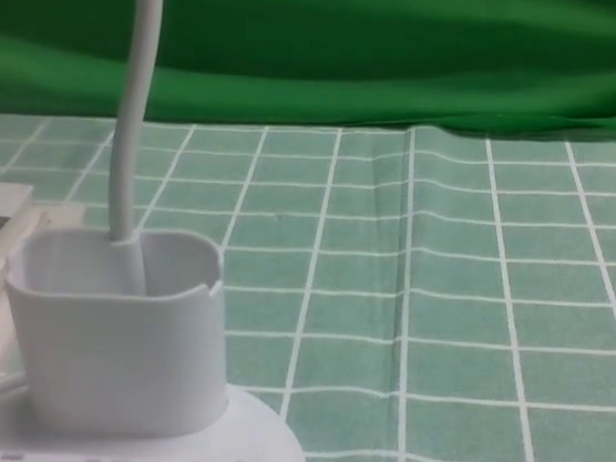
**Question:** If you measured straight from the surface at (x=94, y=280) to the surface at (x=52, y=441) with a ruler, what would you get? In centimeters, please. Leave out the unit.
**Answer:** 5.6

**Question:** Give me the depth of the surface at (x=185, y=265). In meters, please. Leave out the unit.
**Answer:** 0.339

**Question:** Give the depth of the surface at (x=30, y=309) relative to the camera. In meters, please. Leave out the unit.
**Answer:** 0.321

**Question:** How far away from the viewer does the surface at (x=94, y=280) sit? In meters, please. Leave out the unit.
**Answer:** 0.341

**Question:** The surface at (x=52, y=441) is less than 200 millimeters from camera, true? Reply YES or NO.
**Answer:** NO

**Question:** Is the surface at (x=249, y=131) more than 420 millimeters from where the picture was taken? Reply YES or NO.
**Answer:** YES

